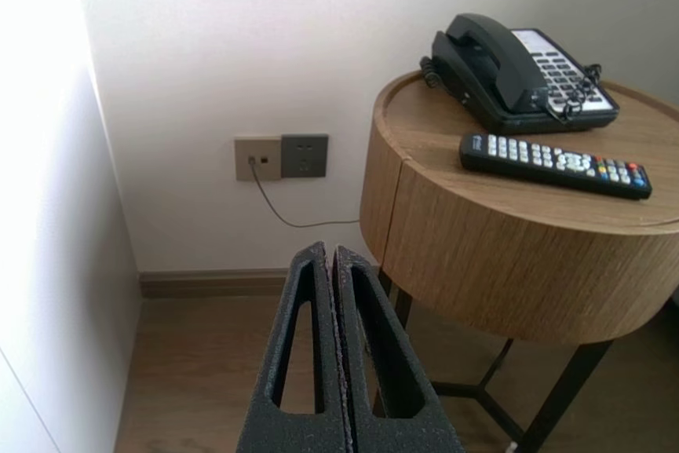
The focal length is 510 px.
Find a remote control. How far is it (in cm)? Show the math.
Position in the image: (491, 154)
Edge pixels: (460, 148), (649, 183)
Size in pixels = √((649 − 460)² + (183 − 148)²) = 192 px
True size ≈ 17.7 cm
Depth = focal length × true size / size in pixels = 510 × 17.7 / 192 = 47.0 cm
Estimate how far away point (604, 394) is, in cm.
100.3
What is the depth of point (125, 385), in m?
0.96
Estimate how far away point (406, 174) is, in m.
0.53
